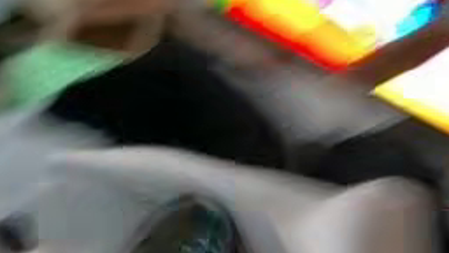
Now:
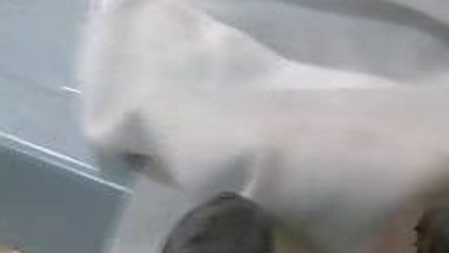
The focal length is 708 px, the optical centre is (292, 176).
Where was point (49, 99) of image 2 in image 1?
out of view
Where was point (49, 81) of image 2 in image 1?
out of view
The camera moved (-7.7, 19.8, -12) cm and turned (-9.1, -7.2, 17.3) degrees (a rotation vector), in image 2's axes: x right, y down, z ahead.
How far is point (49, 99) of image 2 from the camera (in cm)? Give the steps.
Match in image 1: out of view, so can't triangulate
Depth ≈ 22.4 cm
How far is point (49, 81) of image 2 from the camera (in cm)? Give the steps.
Match in image 1: out of view, so can't triangulate
Depth ≈ 23.4 cm
